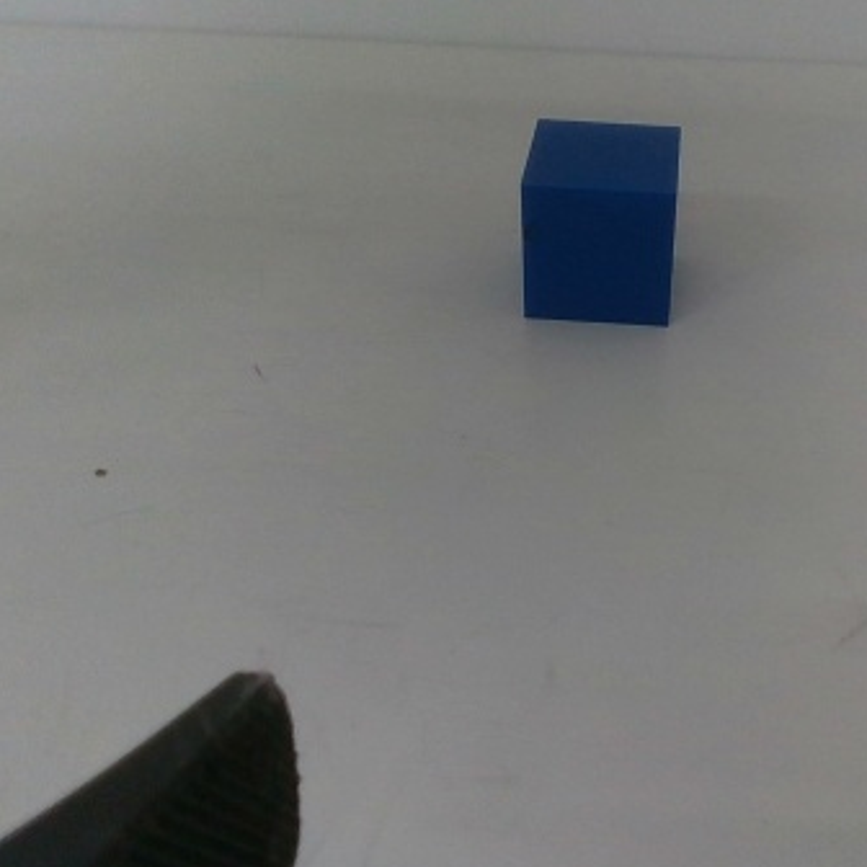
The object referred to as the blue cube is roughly 3 inches long.
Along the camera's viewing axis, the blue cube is 15 inches out.
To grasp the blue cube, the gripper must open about 2 inches.
